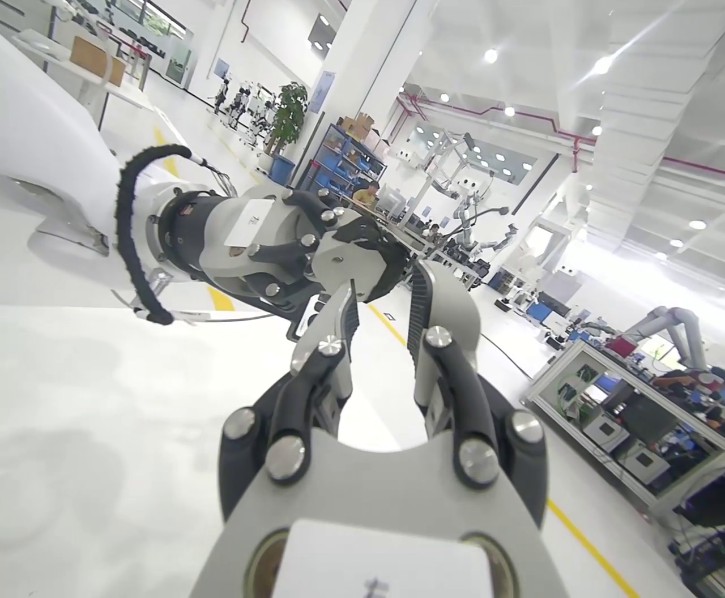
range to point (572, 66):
3.99 m
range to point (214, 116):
5.69 m
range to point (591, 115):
4.48 m
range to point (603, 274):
5.94 m
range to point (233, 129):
5.63 m
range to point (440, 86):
6.32 m
